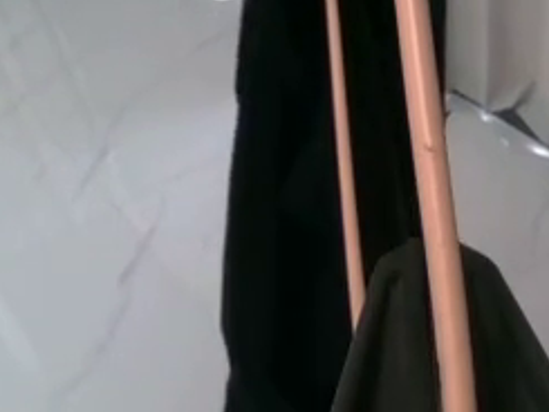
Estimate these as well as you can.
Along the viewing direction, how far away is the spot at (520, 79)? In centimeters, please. 173.0 cm
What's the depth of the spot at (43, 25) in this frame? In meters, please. 2.469 m
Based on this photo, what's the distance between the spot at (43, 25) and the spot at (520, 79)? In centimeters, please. 152.9 cm
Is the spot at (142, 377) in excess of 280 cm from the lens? no
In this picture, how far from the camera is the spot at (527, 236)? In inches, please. 60.1 in
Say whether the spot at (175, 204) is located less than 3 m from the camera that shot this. yes
